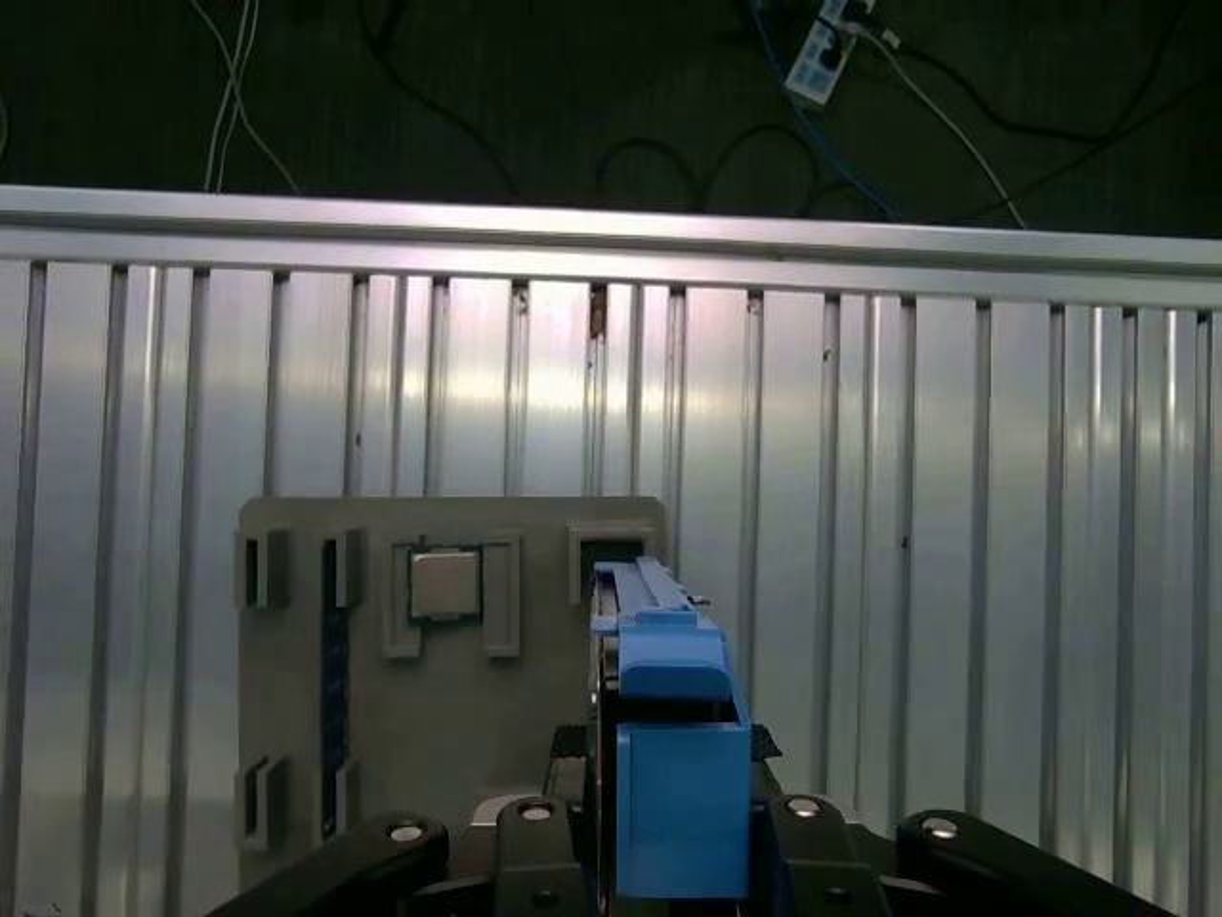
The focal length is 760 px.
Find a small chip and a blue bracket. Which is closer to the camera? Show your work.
Small chip: pixel (445, 581), depth ≈ 36.0 cm
Blue bracket: pixel (669, 763), depth ≈ 11.7 cm
Compare the depths: 11.7 < 36.0
Answer: blue bracket
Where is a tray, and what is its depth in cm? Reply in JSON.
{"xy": [306, 726], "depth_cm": 36.1}
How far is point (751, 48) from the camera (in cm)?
123.8
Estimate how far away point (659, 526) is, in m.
0.374
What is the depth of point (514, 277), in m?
0.384
